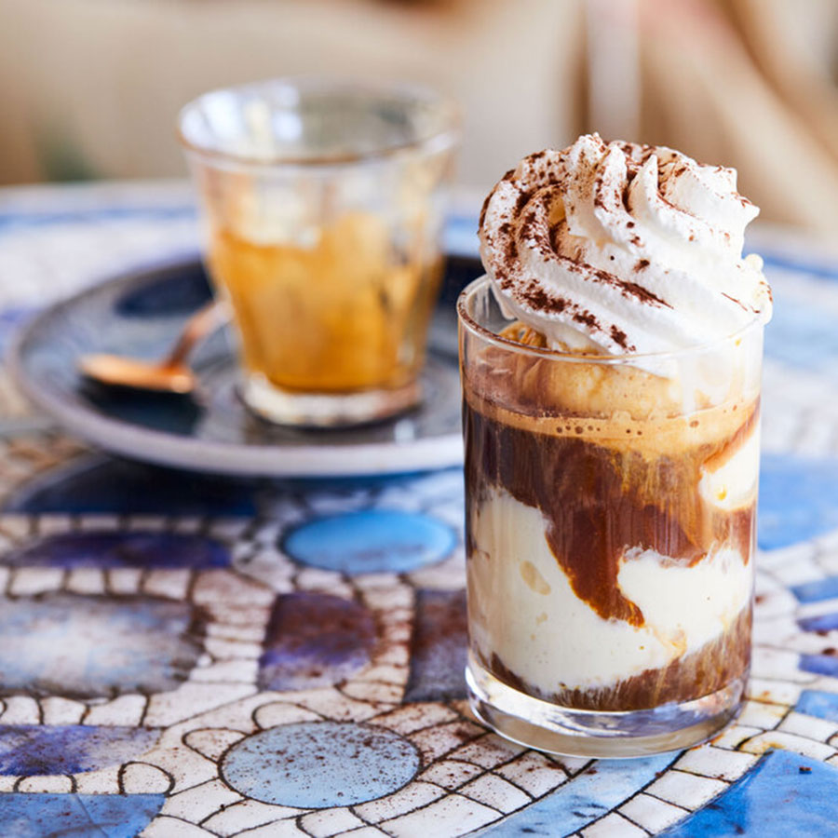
Prompt: What's the distance from my viewpoint to the coffee dessert in glass seen at column 612, row 452?
Response: Around 15.8 inches.

Prompt: how far apart the whipped cream swirl seen at column 622, row 249 and the glass rim seen at column 583, row 358
Response: Around 1.1 inches.

Prompt: The whipped cream swirl width?
Response: Around 2.4 inches.

Prompt: Distance, the gray ceramic plate seen at column 219, row 406 to the copper spoon seen at column 164, row 369?
Response: Around 1.0 inches.

Prompt: Looking at the coffee dessert in glass seen at column 612, row 452, how wide is it?
Response: Around 2.4 inches.

Prompt: How long is the glass rim seen at column 583, row 358 from one end to the other?
Response: Around 2.5 inches.

Prompt: I'd like the real length of the coffee dessert in glass seen at column 612, row 452, please.
Response: Around 5.1 inches.

